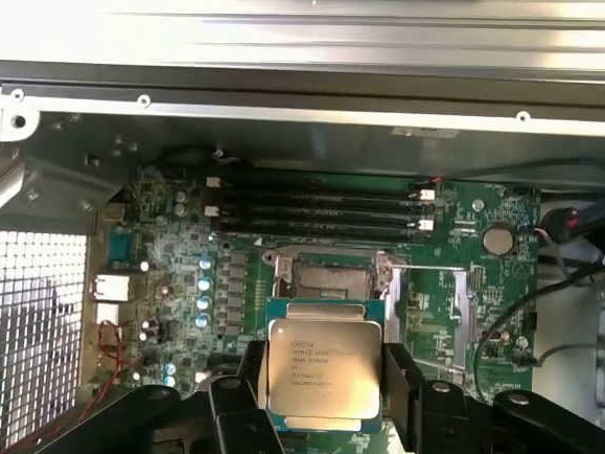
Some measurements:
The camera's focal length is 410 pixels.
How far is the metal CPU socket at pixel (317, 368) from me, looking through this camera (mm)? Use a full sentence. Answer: By my estimate, the metal CPU socket at pixel (317, 368) is 144 mm from the camera.
